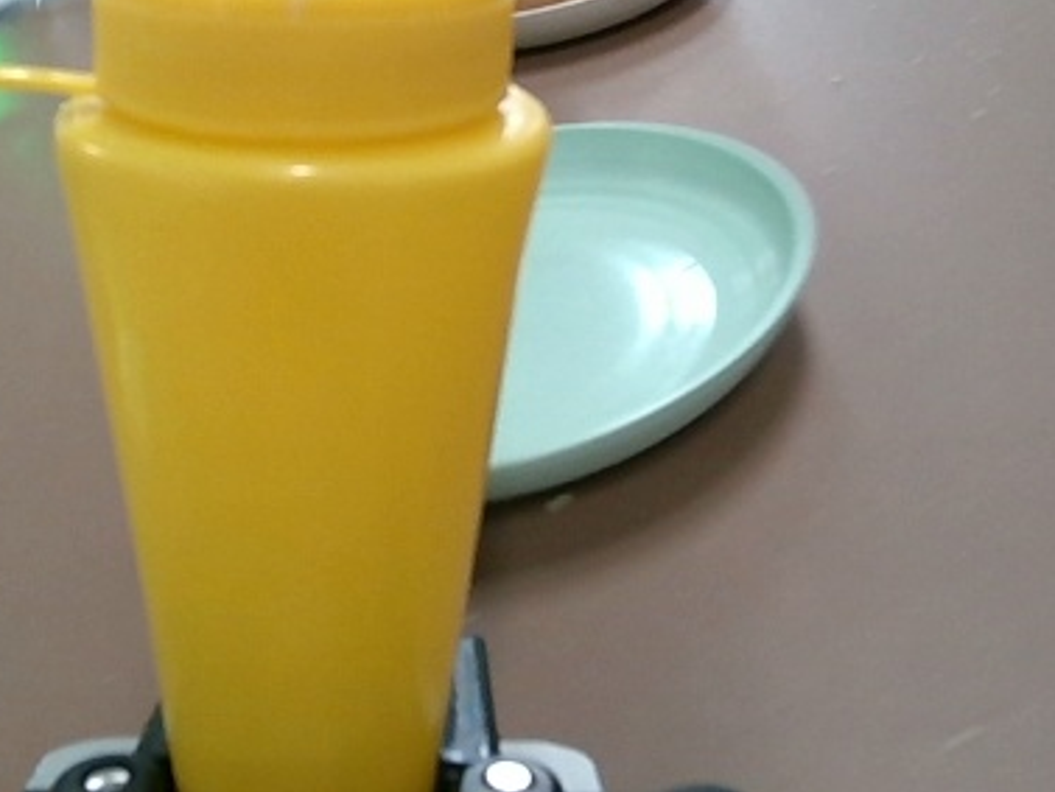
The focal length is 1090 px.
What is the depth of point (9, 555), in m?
0.315
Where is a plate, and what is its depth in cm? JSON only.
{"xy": [670, 247], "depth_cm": 35.1}
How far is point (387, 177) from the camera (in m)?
0.087
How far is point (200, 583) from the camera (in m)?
0.105
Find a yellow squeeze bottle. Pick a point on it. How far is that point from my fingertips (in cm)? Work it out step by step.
Where the fingertips would meet: at (341, 701), depth ≈ 16.4 cm
Yellow squeeze bottle: at (303, 155), depth ≈ 8.6 cm
Ahead = object depth - fingertip depth = 8.6 - 16.4 = -7.8 cm
Right of the fingertips ≈ 0.2 cm
Down from the fingertips ≈ -7.2 cm
Total distance = sqrt(ahead^2 + right^2 + down^2) = sqrt((-7.8)^2 + 0.2^2 + (-7.2)^2) = 10.6 cm
